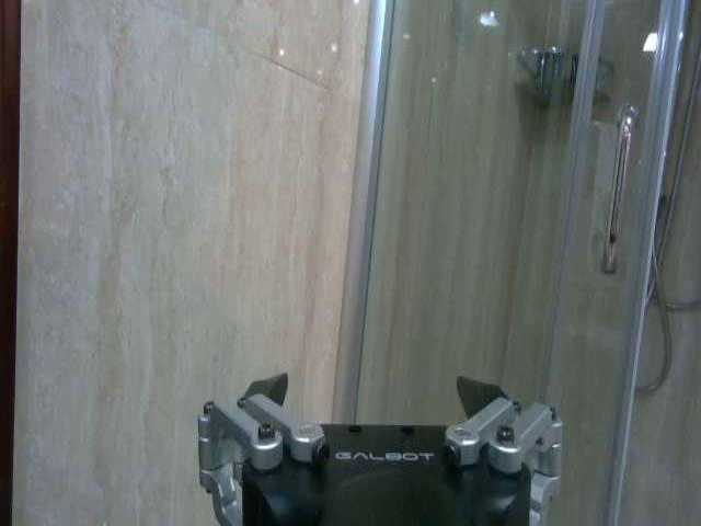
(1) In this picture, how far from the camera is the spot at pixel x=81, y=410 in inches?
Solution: 17.4 in
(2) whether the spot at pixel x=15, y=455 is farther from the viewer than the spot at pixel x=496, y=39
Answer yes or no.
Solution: no
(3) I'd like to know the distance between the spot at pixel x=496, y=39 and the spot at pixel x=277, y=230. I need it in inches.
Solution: 16.3 in
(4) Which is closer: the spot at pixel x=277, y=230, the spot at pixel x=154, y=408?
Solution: the spot at pixel x=154, y=408
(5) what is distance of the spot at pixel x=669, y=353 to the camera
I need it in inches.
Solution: 38.2 in
